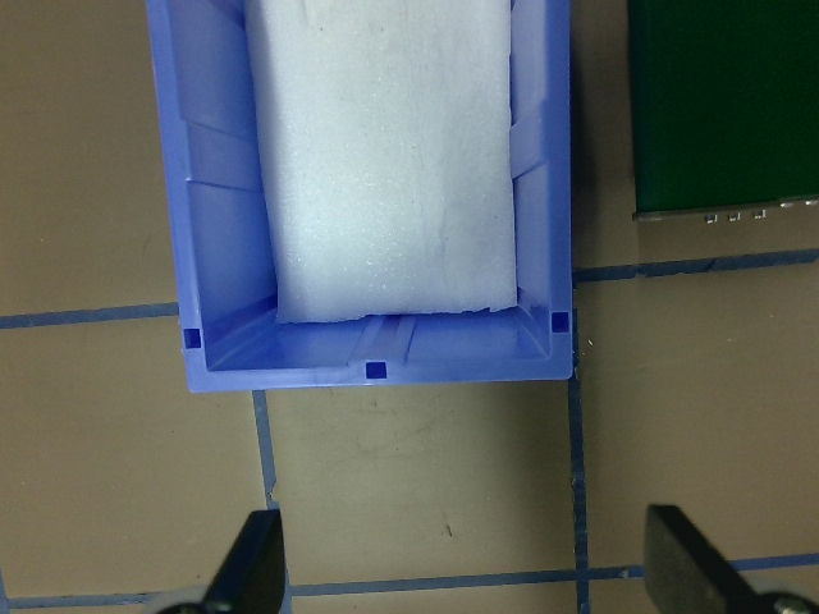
Prompt: The white foam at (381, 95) sideways from the fingers: how far? Use mm. Digits only. Positive means right.
Response: -35

Prompt: remaining gripper advance to the white foam? Use mm. Digits only.
Response: 247

Prompt: In the tool frame, what's the up/down move from the current aim to the white foam? Use mm. Digits only. Positive means down.
Response: -170

